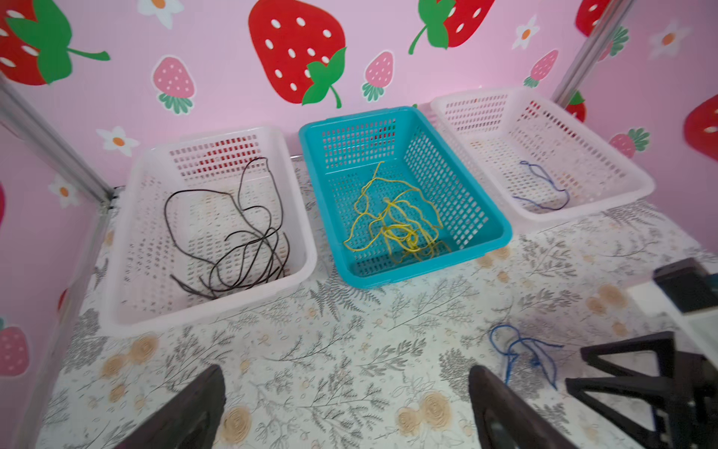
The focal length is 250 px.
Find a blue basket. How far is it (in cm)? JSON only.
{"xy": [347, 144], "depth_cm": 54.7}
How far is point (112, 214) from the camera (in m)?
0.52
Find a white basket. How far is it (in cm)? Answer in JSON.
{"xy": [146, 303], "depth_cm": 35.1}
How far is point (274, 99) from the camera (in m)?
0.53
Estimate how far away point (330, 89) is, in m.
0.55
